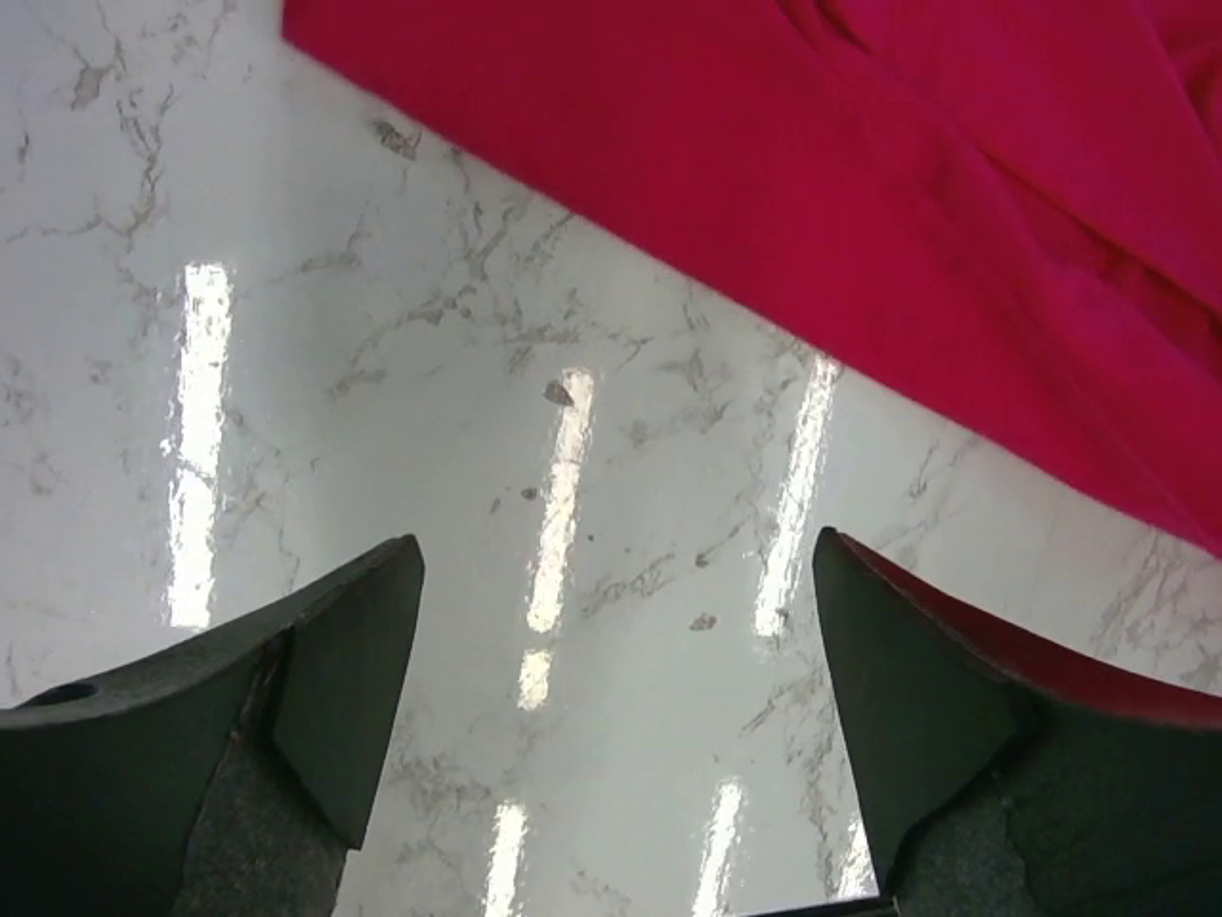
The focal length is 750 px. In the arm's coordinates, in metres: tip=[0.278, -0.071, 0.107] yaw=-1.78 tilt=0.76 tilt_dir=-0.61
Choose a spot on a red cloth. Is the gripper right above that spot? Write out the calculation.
Red cloth: at (965, 191)
Spot straight below the gripper: (513, 465)
Offset right in the image ≈ 0.167 m
Offset up in the image ≈ 0.090 m
Image right, in the arm's axes = (cos(yaw), sin(yaw)) = (cos(-1.78), sin(-1.78)) = (-0.208, -0.978)
Image up, in the arm's axes = (-sin(yaw), cos(yaw)) = (0.978, -0.208)
Move = offset right × image right + offset up × image up = 0.167 × (-0.208, -0.978) + 0.090 × (0.978, -0.208) = (0.053, -0.182) m
Goal = tip + move = (0.278, -0.071) + (0.053, -0.182) = (0.331, -0.253) m
Distance to move = √(0.053² + (-0.182)²) = 0.190 m
Lined up (within 0.02 m)? 0.190 ≥ 0.02, so no
